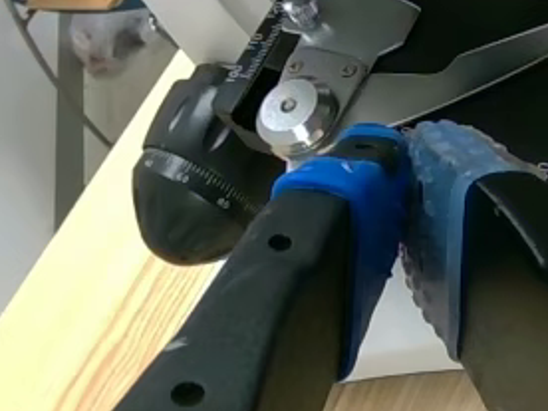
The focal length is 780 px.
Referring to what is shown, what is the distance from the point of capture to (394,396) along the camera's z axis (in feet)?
1.067

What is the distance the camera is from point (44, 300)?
0.450 metres

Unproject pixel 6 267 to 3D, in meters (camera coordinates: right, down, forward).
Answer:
(-0.468, 0.107, 1.424)

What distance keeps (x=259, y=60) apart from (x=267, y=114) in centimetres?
2.9

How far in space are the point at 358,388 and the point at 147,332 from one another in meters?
0.122

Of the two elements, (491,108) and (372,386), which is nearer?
(491,108)

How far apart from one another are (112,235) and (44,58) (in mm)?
1071

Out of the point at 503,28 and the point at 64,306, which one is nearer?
the point at 503,28

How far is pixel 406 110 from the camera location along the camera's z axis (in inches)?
6.02

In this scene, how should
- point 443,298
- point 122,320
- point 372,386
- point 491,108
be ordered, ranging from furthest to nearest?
point 122,320 → point 372,386 → point 491,108 → point 443,298

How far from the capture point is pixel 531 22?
14.9 cm

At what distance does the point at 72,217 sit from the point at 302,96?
0.340 metres

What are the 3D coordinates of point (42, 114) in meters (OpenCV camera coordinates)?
(-0.442, -0.177, 1.534)

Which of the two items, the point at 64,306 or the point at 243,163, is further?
the point at 64,306

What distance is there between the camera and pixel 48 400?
41.5 cm

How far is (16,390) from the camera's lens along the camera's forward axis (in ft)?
1.405

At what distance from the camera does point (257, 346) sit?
78mm

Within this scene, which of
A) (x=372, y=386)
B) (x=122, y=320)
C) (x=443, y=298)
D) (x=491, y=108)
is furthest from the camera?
(x=122, y=320)

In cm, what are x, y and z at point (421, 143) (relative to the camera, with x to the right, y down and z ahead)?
(2.4, -1.0, 12.5)

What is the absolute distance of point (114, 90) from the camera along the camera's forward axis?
5.511ft

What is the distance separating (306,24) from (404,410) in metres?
0.197

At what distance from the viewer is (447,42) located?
0.157 meters

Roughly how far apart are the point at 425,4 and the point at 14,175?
4.546 ft
